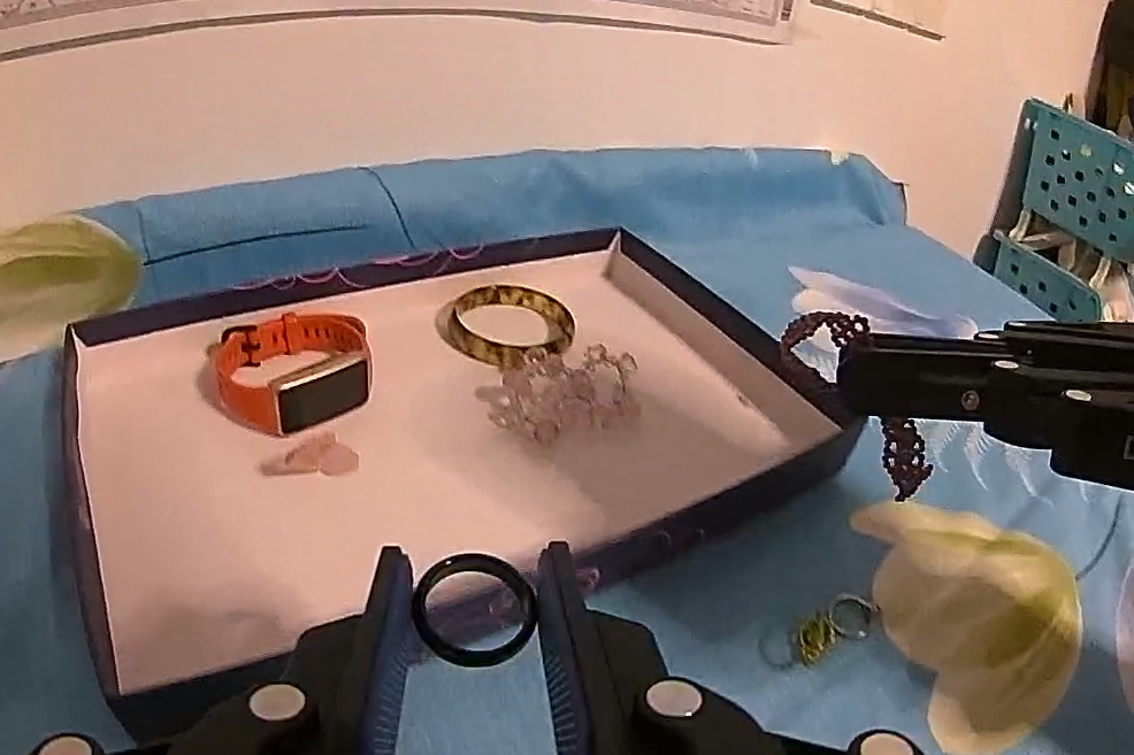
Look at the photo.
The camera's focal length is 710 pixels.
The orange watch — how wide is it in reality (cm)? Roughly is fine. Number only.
6

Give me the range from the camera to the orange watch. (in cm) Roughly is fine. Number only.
27

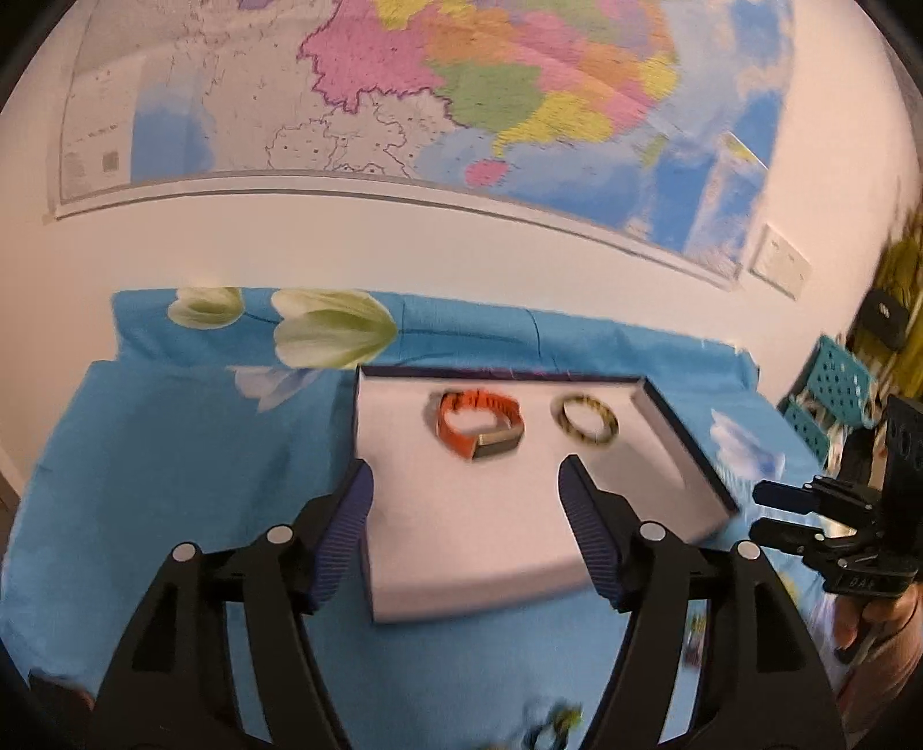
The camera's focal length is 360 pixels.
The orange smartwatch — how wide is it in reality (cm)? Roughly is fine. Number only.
7

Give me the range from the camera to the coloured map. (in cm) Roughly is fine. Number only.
26

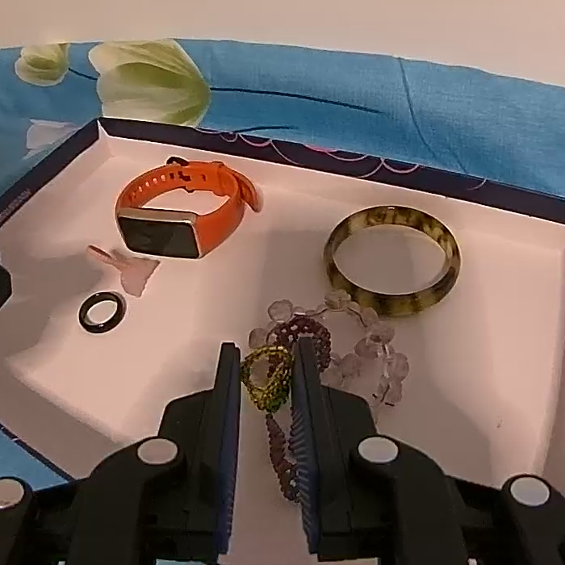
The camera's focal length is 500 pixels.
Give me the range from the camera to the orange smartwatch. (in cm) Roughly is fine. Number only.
23

